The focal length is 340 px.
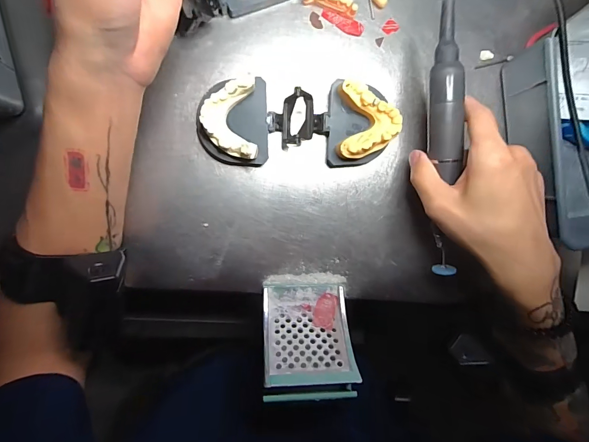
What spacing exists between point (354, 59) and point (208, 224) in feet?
0.65

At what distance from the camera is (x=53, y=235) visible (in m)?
0.22

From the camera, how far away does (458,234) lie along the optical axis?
250mm

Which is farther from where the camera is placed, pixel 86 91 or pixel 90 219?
pixel 90 219

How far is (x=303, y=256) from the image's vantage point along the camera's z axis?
0.32 m

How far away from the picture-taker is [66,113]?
0.20m

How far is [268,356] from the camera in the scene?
272 mm

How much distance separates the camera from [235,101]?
0.28 m

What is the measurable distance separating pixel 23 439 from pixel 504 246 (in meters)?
0.38

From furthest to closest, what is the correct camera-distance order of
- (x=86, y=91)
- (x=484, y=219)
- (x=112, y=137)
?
(x=484, y=219)
(x=112, y=137)
(x=86, y=91)

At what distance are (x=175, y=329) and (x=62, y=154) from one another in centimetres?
25.8

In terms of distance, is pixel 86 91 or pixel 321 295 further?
pixel 321 295

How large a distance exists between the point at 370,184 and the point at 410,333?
20.3cm

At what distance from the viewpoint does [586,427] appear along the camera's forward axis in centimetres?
29.4

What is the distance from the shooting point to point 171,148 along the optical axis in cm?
29.0

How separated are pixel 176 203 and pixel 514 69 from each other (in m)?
0.33

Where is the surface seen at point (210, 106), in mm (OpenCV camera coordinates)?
(-67, -91, 268)

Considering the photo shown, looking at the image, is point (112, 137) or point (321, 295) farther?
point (321, 295)

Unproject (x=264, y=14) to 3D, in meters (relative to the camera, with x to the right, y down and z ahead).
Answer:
(-0.026, -0.179, 0.292)

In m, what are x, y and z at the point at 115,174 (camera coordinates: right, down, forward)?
(-0.122, -0.031, 0.229)

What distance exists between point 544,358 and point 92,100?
0.37 meters

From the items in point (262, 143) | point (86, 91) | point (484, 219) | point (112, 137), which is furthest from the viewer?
point (262, 143)

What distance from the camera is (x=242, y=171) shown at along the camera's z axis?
300 millimetres
